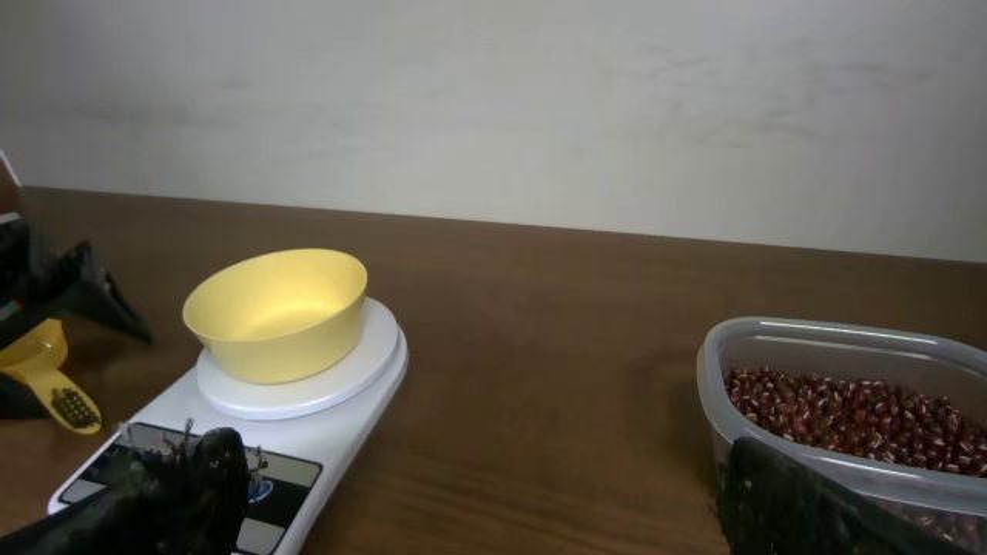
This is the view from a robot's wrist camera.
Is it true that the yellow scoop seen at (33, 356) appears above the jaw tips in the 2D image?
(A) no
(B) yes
(B)
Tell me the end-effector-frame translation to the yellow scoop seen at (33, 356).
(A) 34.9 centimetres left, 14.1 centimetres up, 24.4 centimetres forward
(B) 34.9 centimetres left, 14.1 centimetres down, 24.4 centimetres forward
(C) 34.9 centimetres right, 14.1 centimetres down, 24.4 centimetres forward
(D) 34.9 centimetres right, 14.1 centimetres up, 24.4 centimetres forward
(B)
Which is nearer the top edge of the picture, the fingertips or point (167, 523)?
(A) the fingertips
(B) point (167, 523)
(A)
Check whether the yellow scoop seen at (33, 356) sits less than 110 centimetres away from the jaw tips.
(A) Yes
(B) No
(A)
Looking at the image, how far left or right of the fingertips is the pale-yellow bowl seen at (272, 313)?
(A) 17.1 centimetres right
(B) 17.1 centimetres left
(B)
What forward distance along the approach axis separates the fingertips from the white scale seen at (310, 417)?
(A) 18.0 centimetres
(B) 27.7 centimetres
(A)
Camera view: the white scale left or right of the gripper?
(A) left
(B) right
(A)
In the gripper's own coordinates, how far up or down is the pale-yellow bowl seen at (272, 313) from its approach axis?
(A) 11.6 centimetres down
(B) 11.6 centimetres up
(A)
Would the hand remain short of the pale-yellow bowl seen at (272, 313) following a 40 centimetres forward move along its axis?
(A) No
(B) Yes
(A)
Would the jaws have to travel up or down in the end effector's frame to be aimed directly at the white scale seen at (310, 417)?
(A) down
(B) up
(A)
